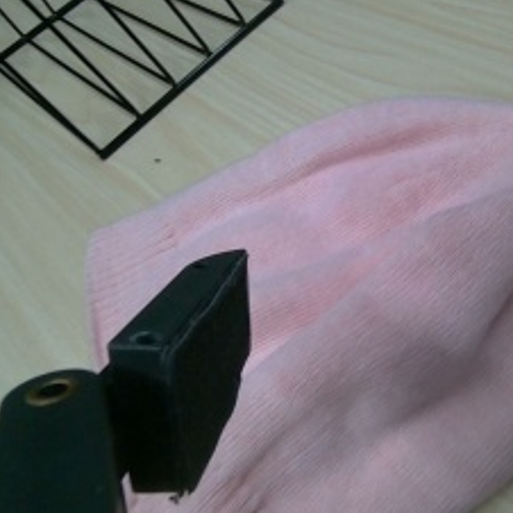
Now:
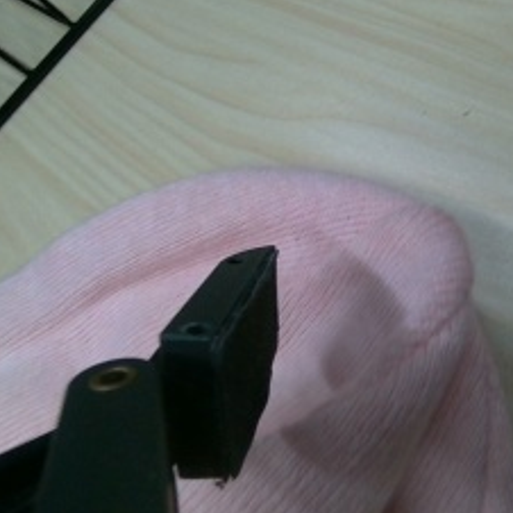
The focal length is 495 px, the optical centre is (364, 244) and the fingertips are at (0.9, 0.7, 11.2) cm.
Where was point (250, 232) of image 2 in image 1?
[429, 130]
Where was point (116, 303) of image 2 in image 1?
[329, 174]
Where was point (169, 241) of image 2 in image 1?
[375, 132]
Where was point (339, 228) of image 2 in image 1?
[489, 127]
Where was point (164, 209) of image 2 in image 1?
[370, 115]
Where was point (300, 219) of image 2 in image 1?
[465, 121]
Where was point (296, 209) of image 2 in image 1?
[463, 116]
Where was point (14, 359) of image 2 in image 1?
[247, 209]
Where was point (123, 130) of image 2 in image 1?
[290, 93]
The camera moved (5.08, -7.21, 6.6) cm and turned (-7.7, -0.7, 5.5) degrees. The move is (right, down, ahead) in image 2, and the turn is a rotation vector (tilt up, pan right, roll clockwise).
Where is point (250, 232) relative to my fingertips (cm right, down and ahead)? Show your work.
Match in image 1: (429, 130)
Lens distortion: small
With the camera's turn undone = (429, 130) rotated by (7.7, 0.7, -5.5) degrees = (423, 51)
Disparity in y = 51 − 232 = -181 px
Pixels from centre = 51 − 244 = -193 px
Depth = (focal length × move down − pixels from centre × move ahead) ÷ disparity = (495 × (-7.21) − (-193) × 6.6) ÷ (-181) = (-3568.95 − (-1273.8)) ÷ (-181) = -2295.15 ÷ (-181) = 12.7 cm
Right of the camera = (x − centre x) × depth ÷ focal length = (250 − 364) × 12.7 ÷ 495 = -2.9 cm
Down from the camera = (y − centre y) × depth ÷ focal length = (232 − 244) × 12.7 ÷ 495 = -0.3 cm
From the fingertips = (right, down, depth) − fingertips = (-2.9, -0.3, 12.7) − (0.9, 0.7, 11.2) = (-3.8, -1.0, 1.5) cm
Between the fingers? no
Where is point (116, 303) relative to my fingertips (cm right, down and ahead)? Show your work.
Match in image 1: (329, 174)
Lens distortion: small
With the camera's turn undone = (329, 174) rotated by (7.7, 0.7, -5.5) degrees = (324, 108)
Disparity in x = 324 − 116 = 208 px
Pixels from centre = 324 − 364 = -40 px
Depth = (focal length × move right − pixels from centre × move ahead) ÷ disparity = (495 × 5.08 − (-40) × 6.6) ÷ 208 = (2514.6 − (-264)) ÷ 208 = 2778.6 ÷ 208 = 13.4 cm
Right of the camera = (x − centre x) × depth ÷ focal length = (116 − 364) × 13.4 ÷ 495 = -6.7 cm
Down from the camera = (y − centre y) × depth ÷ focal length = (303 − 244) × 13.4 ÷ 495 = 1.6 cm
From the fingertips = (right, down, depth) − fingertips = (-6.7, 1.6, 13.4) − (0.9, 0.7, 11.2) = (-7.6, 0.9, 2.2) cm
Between the fingers? no
